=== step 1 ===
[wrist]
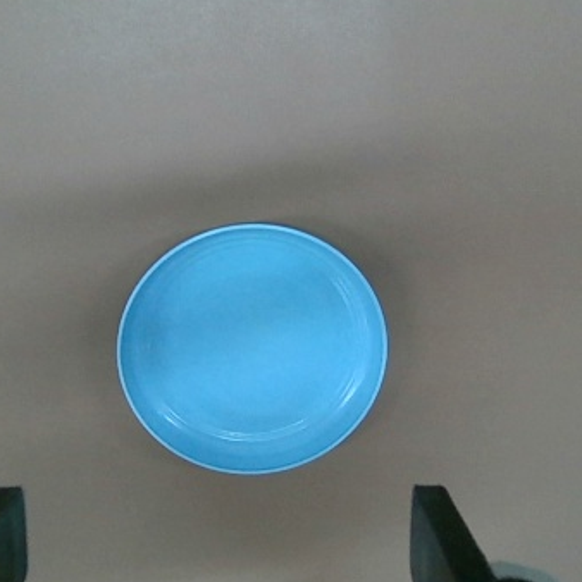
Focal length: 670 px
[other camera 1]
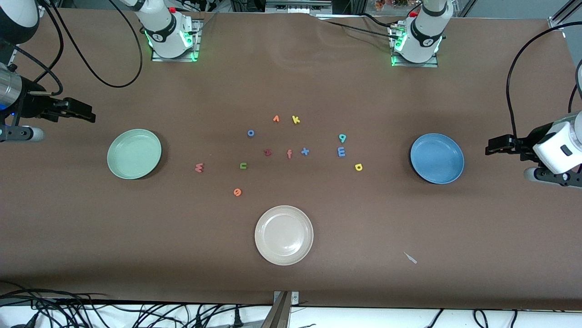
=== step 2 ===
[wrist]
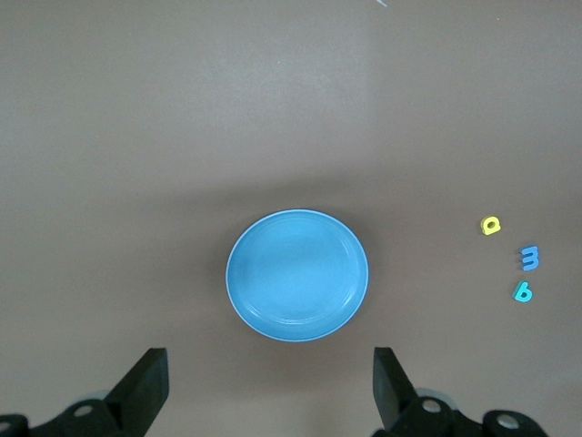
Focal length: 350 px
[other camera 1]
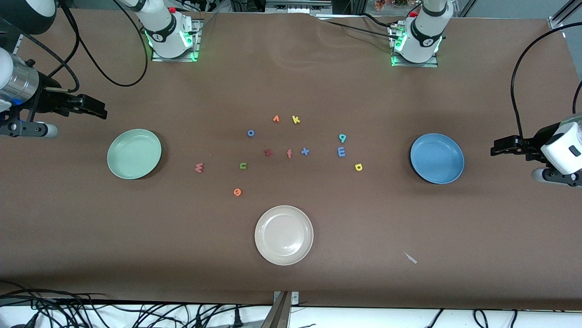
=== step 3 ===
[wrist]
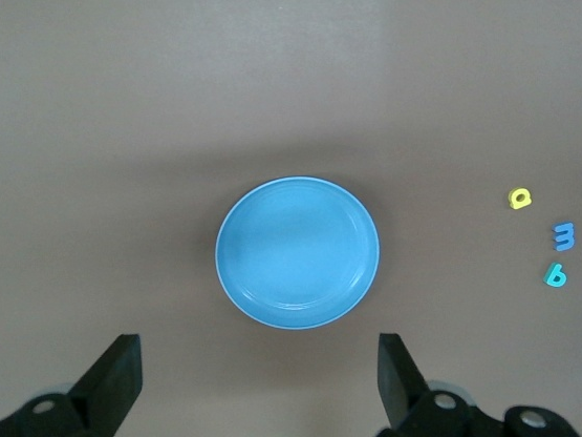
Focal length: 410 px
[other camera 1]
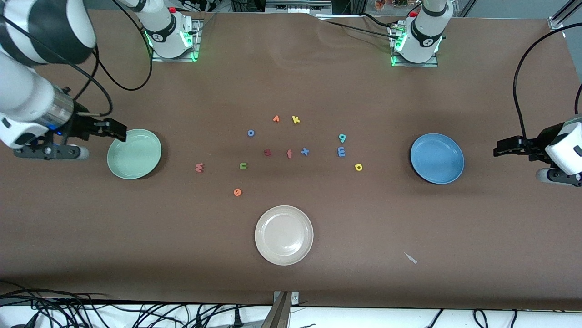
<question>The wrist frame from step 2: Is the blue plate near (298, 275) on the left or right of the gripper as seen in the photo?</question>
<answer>right</answer>
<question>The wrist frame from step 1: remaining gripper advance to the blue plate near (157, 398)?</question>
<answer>13 inches</answer>
